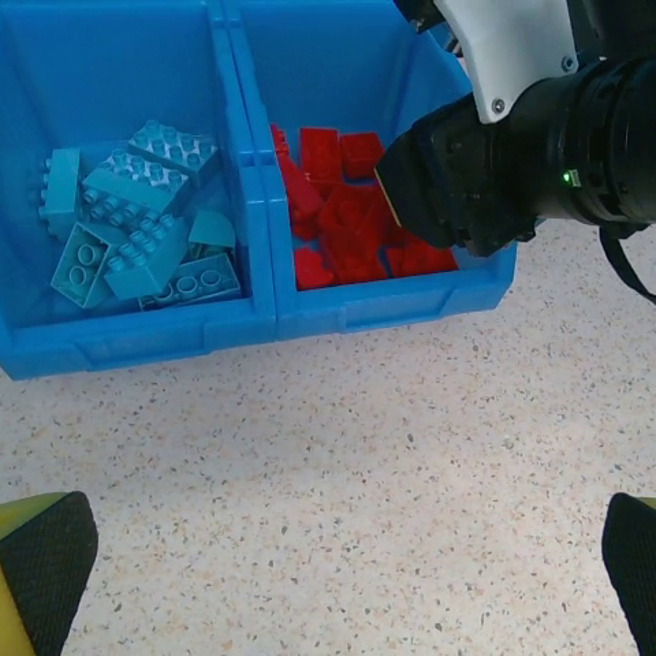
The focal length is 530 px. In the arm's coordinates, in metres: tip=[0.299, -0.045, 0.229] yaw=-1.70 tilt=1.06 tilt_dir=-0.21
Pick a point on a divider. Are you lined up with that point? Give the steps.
Divider: pixel (241, 166)
Going straight down, the gripper lands at: (294, 623)
Error right in the picture ≈ -0.046 m
Error up in the picture ≈ 0.209 m
Picture right, in the arm's axes = (cos(yaw), sin(yaw)) = (cos(-1.70), sin(-1.70)) = (-0.129, -0.992)
Picture up, in the arm's axes = (-sin(yaw), cos(yaw)) = (0.992, -0.129)
Move = error right × picture right + error up × picture up = -0.046 × (-0.129, -0.992) + 0.209 × (0.992, -0.129) = (0.213, 0.019) m
Goal = tip + move = (0.299, -0.045) + (0.213, 0.019) = (0.512, -0.026) m
Distance to move = √(0.213² + 0.019²) = 0.214 m
Lined up (within 0.02 m)? 0.214 ≥ 0.02, so no
